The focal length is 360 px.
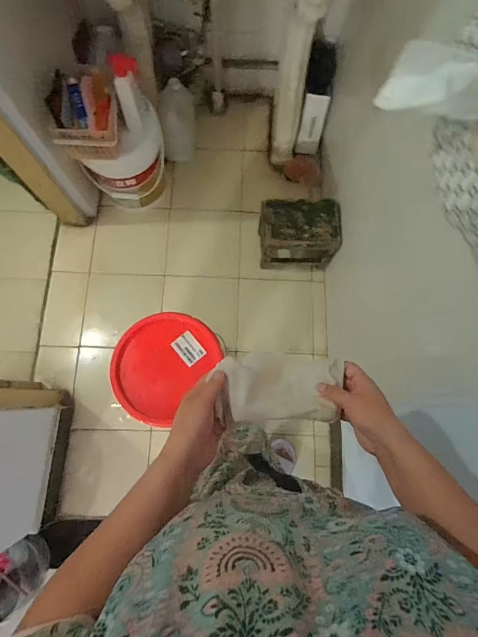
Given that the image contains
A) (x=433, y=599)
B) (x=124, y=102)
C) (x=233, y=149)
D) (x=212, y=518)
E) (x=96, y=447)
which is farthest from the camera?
(x=233, y=149)

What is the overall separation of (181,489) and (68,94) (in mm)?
1161

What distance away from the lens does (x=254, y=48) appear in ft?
4.68

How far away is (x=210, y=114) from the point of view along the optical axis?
1.58m

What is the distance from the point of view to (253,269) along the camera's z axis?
4.852 ft

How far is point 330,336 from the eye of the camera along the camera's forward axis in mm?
1423

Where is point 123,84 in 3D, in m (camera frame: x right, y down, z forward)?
(-0.344, -0.693, 1.060)

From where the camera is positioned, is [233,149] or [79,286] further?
[233,149]

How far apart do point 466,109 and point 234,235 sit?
46.10 inches

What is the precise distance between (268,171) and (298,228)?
51.4 centimetres

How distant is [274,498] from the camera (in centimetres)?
38.0

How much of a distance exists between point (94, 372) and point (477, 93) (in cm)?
132.8

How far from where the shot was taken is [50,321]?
1.38 m

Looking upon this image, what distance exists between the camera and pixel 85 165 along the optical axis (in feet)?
4.00

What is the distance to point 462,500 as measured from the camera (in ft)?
1.26

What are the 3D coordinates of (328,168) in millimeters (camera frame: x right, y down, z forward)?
(373, -624, 1492)

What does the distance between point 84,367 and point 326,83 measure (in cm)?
145.4

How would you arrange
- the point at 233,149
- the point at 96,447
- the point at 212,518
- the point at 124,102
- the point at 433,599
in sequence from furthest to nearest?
1. the point at 233,149
2. the point at 96,447
3. the point at 124,102
4. the point at 212,518
5. the point at 433,599

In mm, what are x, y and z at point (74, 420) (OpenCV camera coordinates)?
(-602, 373, 1309)

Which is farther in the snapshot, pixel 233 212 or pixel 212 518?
pixel 233 212

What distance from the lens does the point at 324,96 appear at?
4.605 ft

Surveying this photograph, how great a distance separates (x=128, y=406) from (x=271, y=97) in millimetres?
1438

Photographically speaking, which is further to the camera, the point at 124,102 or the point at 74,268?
the point at 74,268
